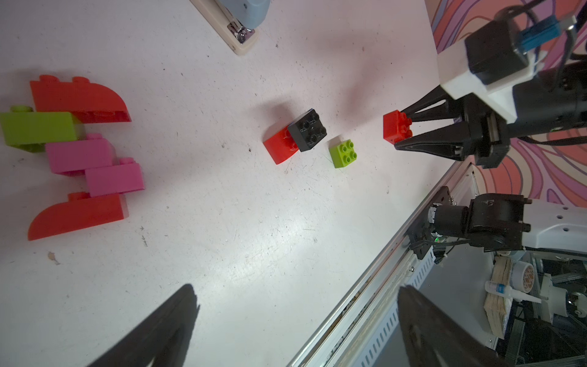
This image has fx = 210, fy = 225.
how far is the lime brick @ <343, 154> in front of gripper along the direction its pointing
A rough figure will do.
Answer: 9 in.
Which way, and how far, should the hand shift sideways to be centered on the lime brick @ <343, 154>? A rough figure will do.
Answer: 3 in right.
